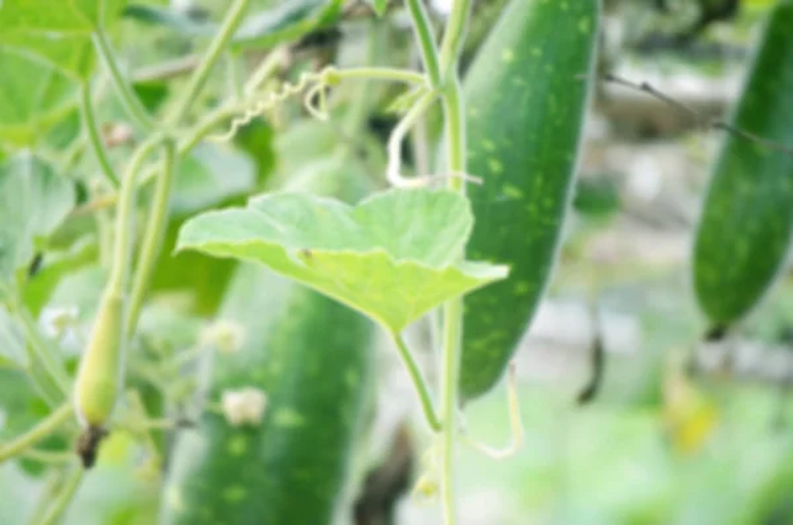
- Can you measure the small young cucumber at (101, 365) to the curly tendril at (284, 94) (mm)? Roughly is fine. Leave out the unit.
= 134
- What's the overall length of the small young cucumber at (101, 365) (mm)? Roughly is fine. Leave out the unit.
= 47
- How far from the camera would you say the small young cucumber at (101, 365) is (mm)? Roughly is fine. Leave out the unit.
= 595
- Before I go further, how long is the green leaf at (354, 247) (mm)? Roughly is fine. Leave out the unit.
= 106
